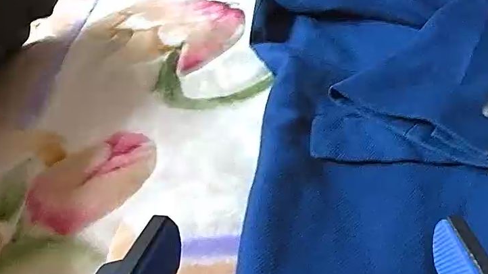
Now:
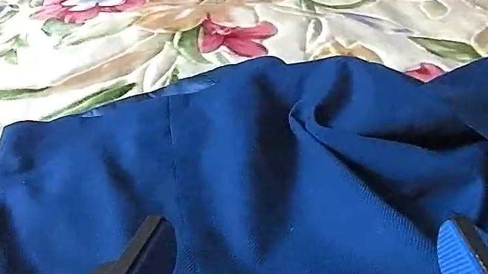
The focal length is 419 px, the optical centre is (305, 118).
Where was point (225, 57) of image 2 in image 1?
out of view
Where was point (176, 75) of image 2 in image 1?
out of view
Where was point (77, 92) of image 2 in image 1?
out of view
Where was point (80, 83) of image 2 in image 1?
out of view
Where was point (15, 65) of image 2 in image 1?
out of view
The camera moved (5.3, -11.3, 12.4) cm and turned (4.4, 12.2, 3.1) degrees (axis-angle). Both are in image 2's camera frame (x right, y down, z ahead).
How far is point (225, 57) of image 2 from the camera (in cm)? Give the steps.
Same point in image 1: out of view, so can't triangulate
Estimated depth: about 41.1 cm
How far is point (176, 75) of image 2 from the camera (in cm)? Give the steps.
Same point in image 1: out of view, so can't triangulate
Estimated depth: about 37.4 cm
